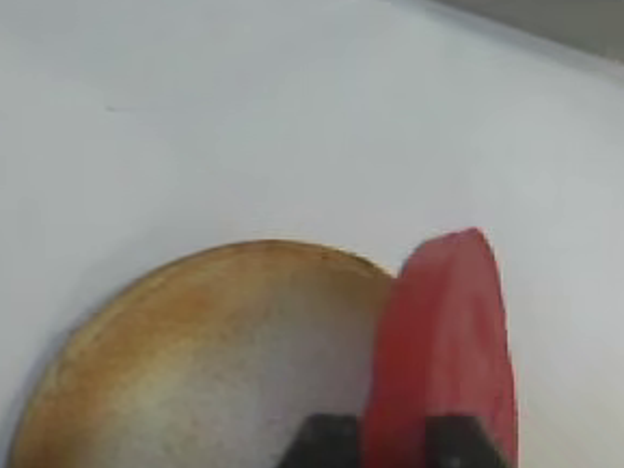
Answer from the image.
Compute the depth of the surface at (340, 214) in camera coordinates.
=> Around 21.6 centimetres
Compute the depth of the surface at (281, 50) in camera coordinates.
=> Around 22.2 centimetres
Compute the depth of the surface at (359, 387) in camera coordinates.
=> Around 19.5 centimetres
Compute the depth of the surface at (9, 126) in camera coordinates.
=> Around 22.4 centimetres
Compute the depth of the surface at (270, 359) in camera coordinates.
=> Around 19.8 centimetres
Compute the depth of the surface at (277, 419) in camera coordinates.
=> Around 19.6 centimetres
